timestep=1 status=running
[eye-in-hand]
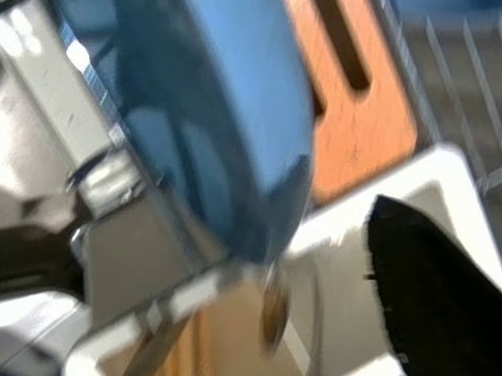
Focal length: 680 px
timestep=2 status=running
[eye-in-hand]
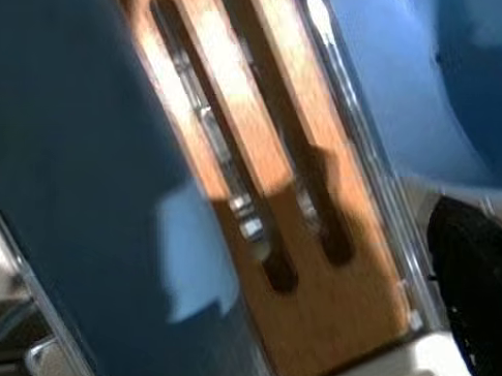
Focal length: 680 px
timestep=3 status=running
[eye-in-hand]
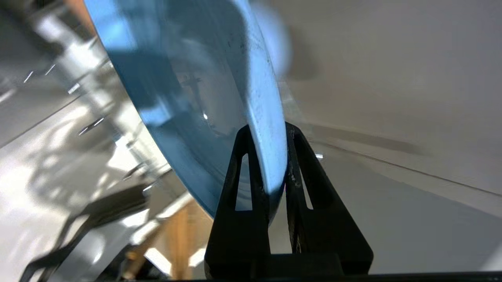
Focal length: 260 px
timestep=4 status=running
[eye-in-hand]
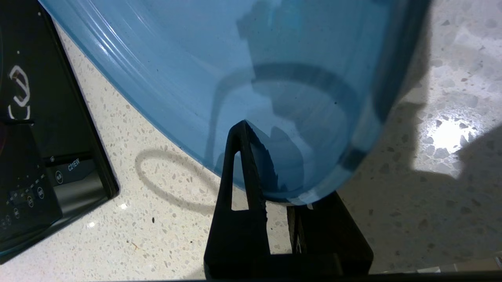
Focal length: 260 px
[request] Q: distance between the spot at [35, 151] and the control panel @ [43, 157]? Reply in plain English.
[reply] Close to 1.0 centimetres.
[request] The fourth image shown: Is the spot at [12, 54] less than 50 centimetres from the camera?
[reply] Yes.
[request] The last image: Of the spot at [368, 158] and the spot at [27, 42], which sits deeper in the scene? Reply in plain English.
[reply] That would be the spot at [27, 42].
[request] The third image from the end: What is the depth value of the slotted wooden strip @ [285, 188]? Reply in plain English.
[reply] It's 18.5 centimetres away.
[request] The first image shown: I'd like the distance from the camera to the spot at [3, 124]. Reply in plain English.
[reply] Maybe 74.9 centimetres.
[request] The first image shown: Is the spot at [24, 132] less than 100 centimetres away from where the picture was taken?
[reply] Yes.
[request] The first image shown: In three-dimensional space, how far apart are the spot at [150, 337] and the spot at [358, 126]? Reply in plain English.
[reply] It's about 10.4 centimetres.
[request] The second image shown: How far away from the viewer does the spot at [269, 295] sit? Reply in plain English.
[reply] Estimated at 19.1 centimetres.
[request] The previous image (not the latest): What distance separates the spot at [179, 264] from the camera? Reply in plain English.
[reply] 30.5 centimetres from the camera.
